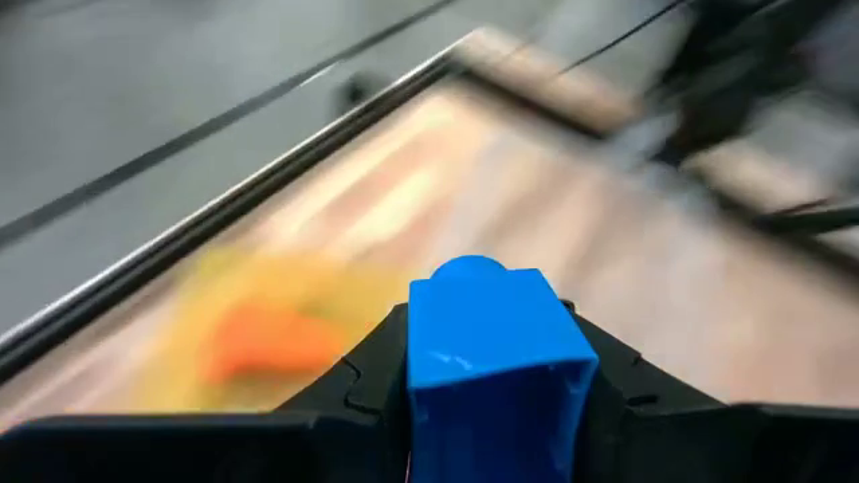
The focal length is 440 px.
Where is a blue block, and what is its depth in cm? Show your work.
Position in the image: (495, 352)
Edges: (408, 368), (597, 368)
Size in pixels = 597 - 408 = 189 px
Real size ≈ 3.3 cm
Distance from the camera = focal length * real size / size in pixels = 440 * 3.3 / 189 = 7.7 cm
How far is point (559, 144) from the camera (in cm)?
65.4
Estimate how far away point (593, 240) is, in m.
0.538
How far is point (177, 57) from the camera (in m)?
2.187
